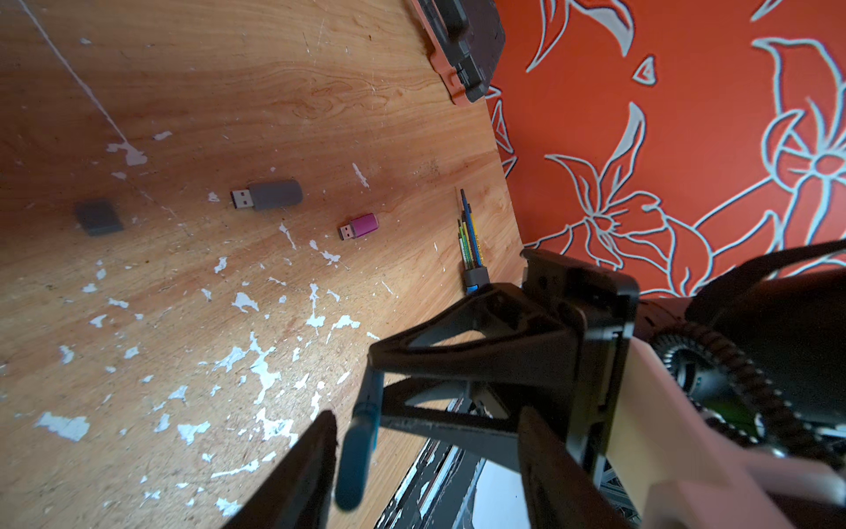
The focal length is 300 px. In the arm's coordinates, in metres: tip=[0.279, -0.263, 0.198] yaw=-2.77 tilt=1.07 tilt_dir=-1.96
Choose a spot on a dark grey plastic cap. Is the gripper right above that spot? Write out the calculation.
Dark grey plastic cap: at (98, 218)
Going straight down, the gripper lands at: (227, 373)
Error right in the image ≈ -0.074 m
Error up in the image ≈ 0.082 m
Image right, in the arm's axes = (cos(yaw), sin(yaw)) = (cos(-2.77), sin(-2.77)) = (-0.932, -0.363)
Image up, in the arm's axes = (-sin(yaw), cos(yaw)) = (0.363, -0.932)
Move = error right · image right + error up · image up = -0.074 · (-0.932, -0.363) + 0.082 · (0.363, -0.932) = (0.099, -0.050) m
New position = tip + move = (0.279, -0.263) + (0.099, -0.050) = (0.378, -0.313) m
Length of the move = √(0.099² + (-0.050)²) = 0.111 m
Lined up (within 0.02 m)? 0.111 ≥ 0.02, so no
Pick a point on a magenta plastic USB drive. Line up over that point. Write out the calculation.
Magenta plastic USB drive: at (361, 226)
Going straight down, the gripper lands at: (227, 373)
Error right in the image ≈ 0.098 m
Error up in the image ≈ 0.121 m
Image right, in the arm's axes = (cos(yaw), sin(yaw)) = (cos(-2.77), sin(-2.77)) = (-0.932, -0.363)
Image up, in the arm's axes = (-sin(yaw), cos(yaw)) = (0.363, -0.932)
Move = error right · image right + error up · image up = 0.098 · (-0.932, -0.363) + 0.121 · (0.363, -0.932) = (-0.047, -0.148) m
New position = tip + move = (0.279, -0.263) + (-0.047, -0.148) = (0.232, -0.411) m
Length of the move = √((-0.047)² + (-0.148)²) = 0.155 m
Lined up to begin with (within 0.02 m)? 0.155 ≥ 0.02, so no
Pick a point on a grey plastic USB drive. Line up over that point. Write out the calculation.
Grey plastic USB drive: at (272, 195)
Going straight down, the gripper lands at: (227, 373)
Error right in the image ≈ 0.011 m
Error up in the image ≈ 0.122 m
Image right, in the arm's axes = (cos(yaw), sin(yaw)) = (cos(-2.77), sin(-2.77)) = (-0.932, -0.363)
Image up, in the arm's axes = (-sin(yaw), cos(yaw)) = (0.363, -0.932)
Move = error right · image right + error up · image up = 0.011 · (-0.932, -0.363) + 0.122 · (0.363, -0.932) = (0.034, -0.118) m
New position = tip + move = (0.279, -0.263) + (0.034, -0.118) = (0.313, -0.381) m
Length of the move = √(0.034² + (-0.118)²) = 0.123 m
Lined up to begin with (within 0.02 m)? 0.123 ≥ 0.02, so no
